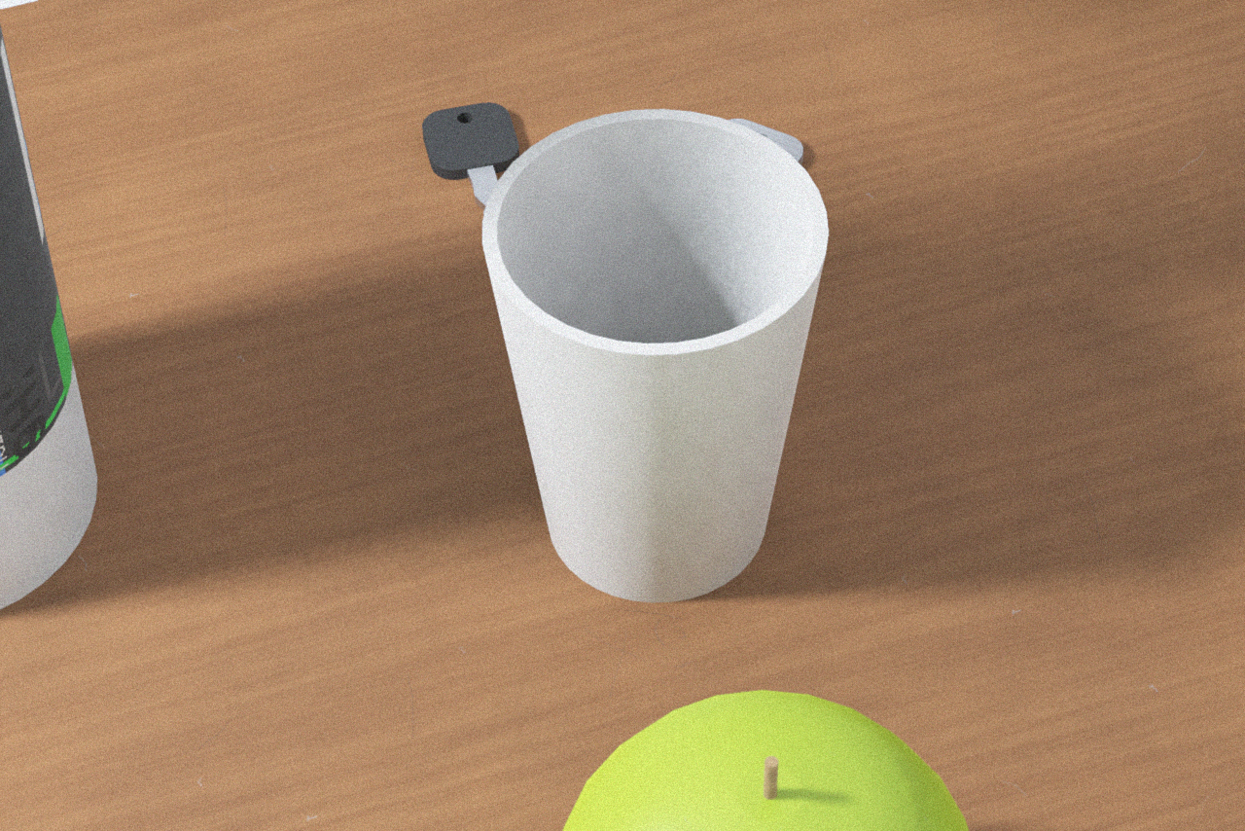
[request] How far back from the lens is the cup at (656,269) (m)?
[reply] 0.682
[request] Give the depth of the spot at pixel (764,499) relative to the camera. In m, please.
[reply] 0.676
[request] From the key at (471,145), how far is the cup at (656,269) (m)?
[reply] 0.113
[request] For the spot at pixel (492,164) and the spot at pixel (605,202), how much farther from the camera is the first (m)?
[reply] 0.108
[request] How far off is the spot at pixel (526,701) from the spot at pixel (740,116) (m)?
[reply] 0.191
[request] Is the separation between the key at (471,145) and the camera under 1 m? Return a boolean.
[reply] True
[request] camera to the spot at pixel (425,357) distance pls
In m, please.
[reply] 0.736
[request] the spot at pixel (740,116) further from lens than the spot at pixel (526,701)
Return a boolean.
[reply] True
